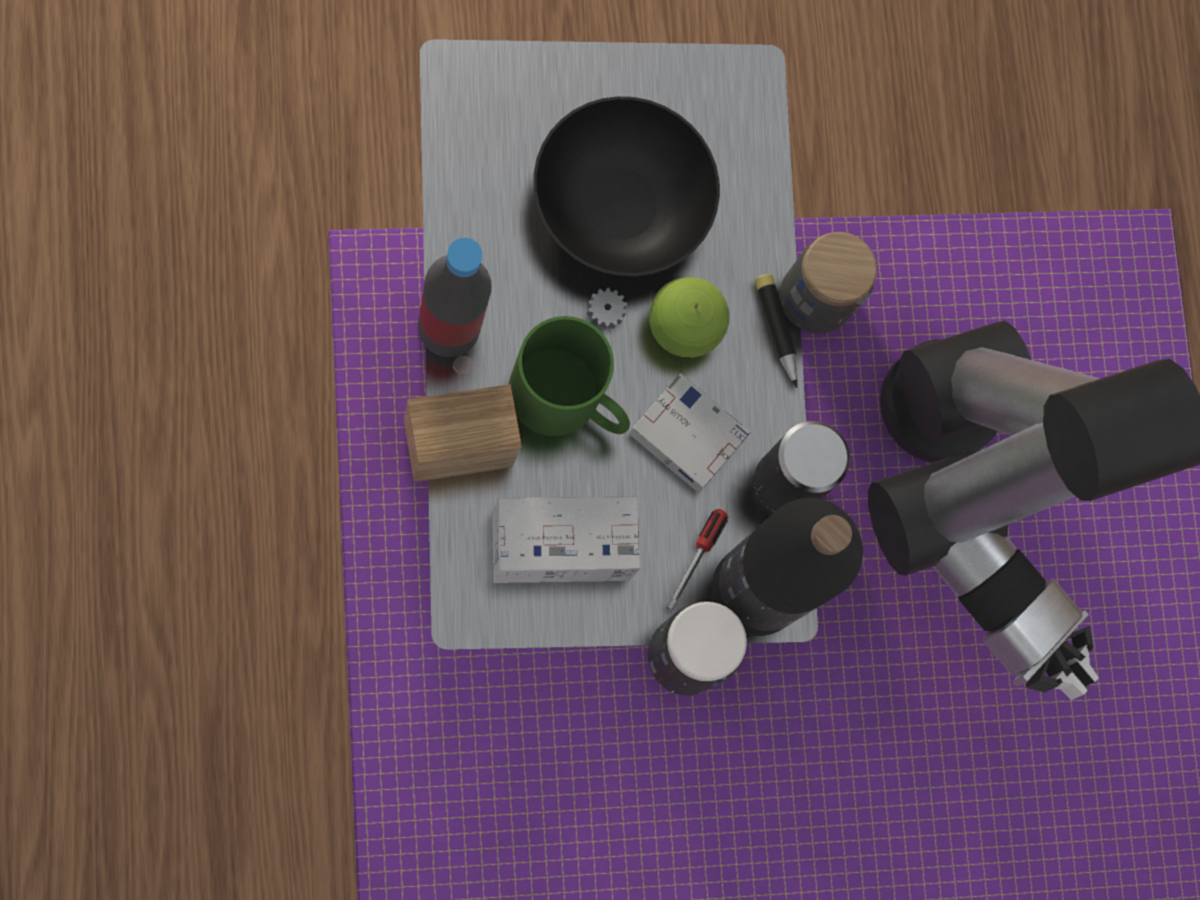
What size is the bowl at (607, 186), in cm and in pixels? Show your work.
Physical size ≈ 17.8 cm
Endpoints: (533, 186), (719, 186)
Size in pixels = 719 − 533 = 186 px
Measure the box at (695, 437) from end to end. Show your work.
Physical size ≈ 8.6 cm
Endpoints: (655, 403), (724, 462)
Size in pixels = √((724 − 655)² + (462 − 403)²) = 91 px
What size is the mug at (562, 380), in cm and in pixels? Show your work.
Physical size ≈ 11.0 cm
Endpoints: (548, 319), (575, 430)
Size in pixels = √((575 − 548)² + (430 − 319)²) = 114 px
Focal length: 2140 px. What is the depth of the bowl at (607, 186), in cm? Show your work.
Depth = focal length × physical size ÷ size in pixels = 2140 × 17.8 ÷ 186 = 204.8 cm
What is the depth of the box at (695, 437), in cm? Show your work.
Depth = focal length × physical size ÷ size in pixels = 2140 × 8.6 ÷ 91 = 202.2 cm
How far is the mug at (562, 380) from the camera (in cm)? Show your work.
Depth = focal length × physical size ÷ size in pixels = 2140 × 11.0 ÷ 114 = 206.5 cm
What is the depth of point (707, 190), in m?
2.059
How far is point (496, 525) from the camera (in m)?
1.956
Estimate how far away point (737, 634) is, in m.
1.893
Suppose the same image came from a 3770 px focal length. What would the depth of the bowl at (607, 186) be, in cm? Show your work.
Depth = focal length × physical size ÷ size in pixels = 3770 × 17.8 ÷ 186 = 360.8 cm
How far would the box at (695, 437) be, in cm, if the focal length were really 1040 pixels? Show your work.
Depth = focal length × physical size ÷ size in pixels = 1040 × 8.6 ÷ 91 = 98.3 cm
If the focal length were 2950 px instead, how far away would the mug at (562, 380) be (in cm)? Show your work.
Depth = focal length × physical size ÷ size in pixels = 2950 × 11.0 ÷ 114 = 284.6 cm
